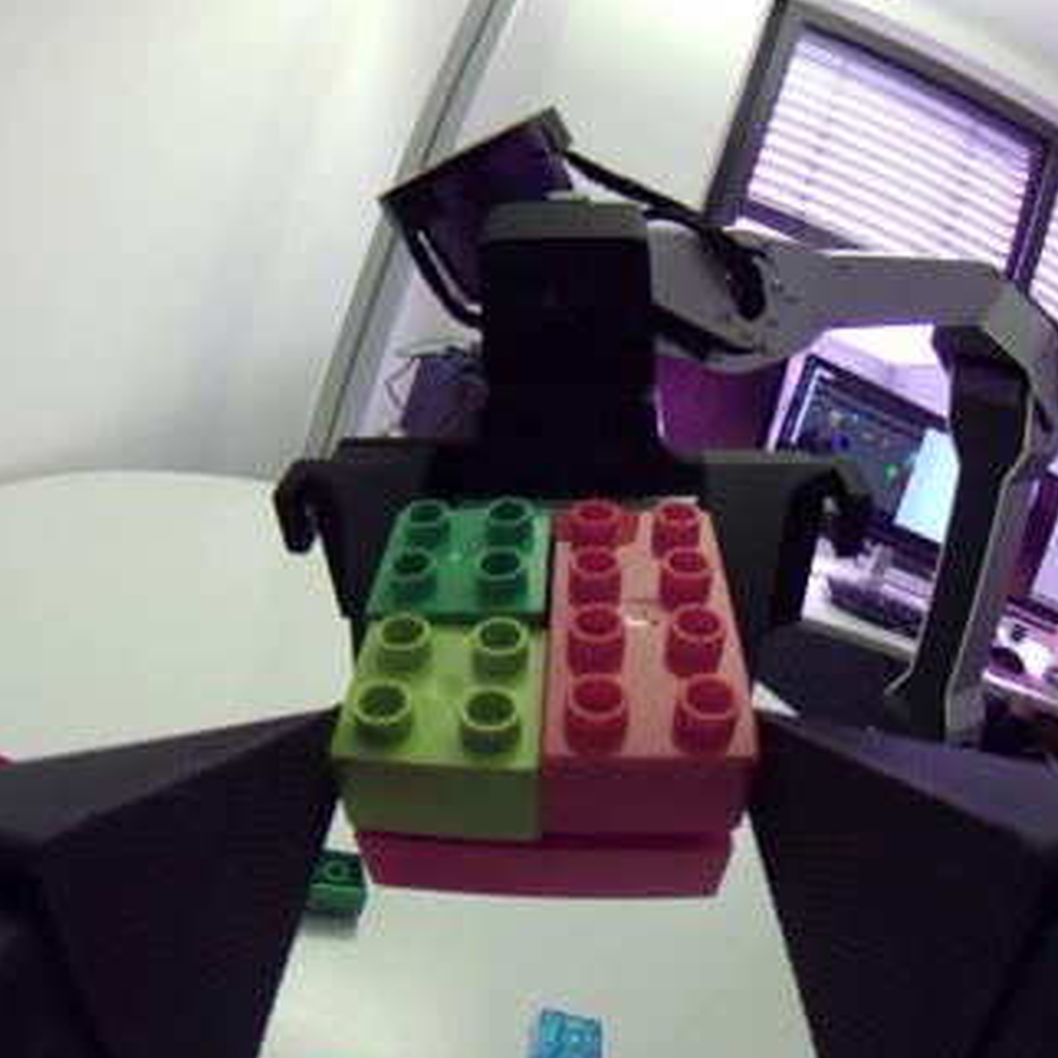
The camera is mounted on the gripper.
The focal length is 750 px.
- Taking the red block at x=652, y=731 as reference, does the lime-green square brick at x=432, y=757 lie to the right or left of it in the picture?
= left
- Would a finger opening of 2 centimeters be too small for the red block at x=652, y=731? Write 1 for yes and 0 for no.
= 1
